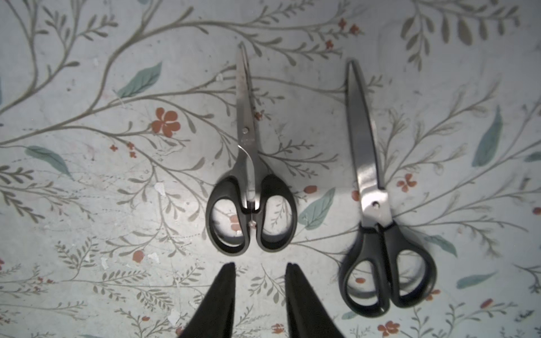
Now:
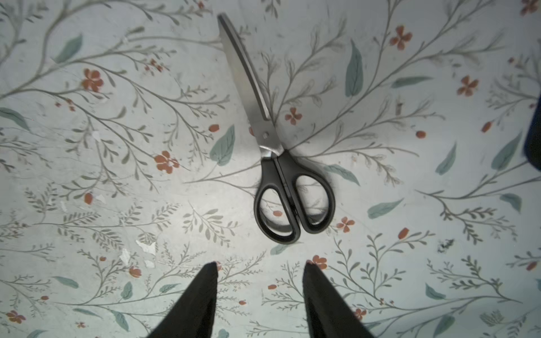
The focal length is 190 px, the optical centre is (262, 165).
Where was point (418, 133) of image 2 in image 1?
[535, 210]
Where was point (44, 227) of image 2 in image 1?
[75, 284]
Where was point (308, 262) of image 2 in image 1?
[379, 327]
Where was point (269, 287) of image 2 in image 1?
out of view
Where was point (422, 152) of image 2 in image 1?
[533, 228]
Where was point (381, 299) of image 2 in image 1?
out of view
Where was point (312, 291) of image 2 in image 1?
on the gripper
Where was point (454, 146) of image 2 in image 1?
out of view
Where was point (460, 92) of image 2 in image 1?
out of view
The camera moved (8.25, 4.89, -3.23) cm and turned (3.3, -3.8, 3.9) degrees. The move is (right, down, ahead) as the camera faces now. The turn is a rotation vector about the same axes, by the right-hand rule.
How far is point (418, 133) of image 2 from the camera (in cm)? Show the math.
Match in image 1: (535, 210)
Lens distortion: small
Corrected for the turn = (535, 210) rotated by (-3.3, 3.8, -3.9) degrees = (585, 206)
Parallax in x = 585 − 418 = 167 px
Pixels from centre = 585 − 262 = 323 px
Depth = (focal length × move right − pixels from centre × move ahead) ÷ parallax = (190 × 8.25 − 323 × (-3.23)) ÷ 167 = (1567.5 − (-1043.29)) ÷ 167 = 2610.79 ÷ 167 = 15.6 cm
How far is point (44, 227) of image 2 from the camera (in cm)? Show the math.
Match in image 1: (75, 284)
Lens distortion: small, but non-square pixels can throw off triangulation
Depth ≈ 18.4 cm
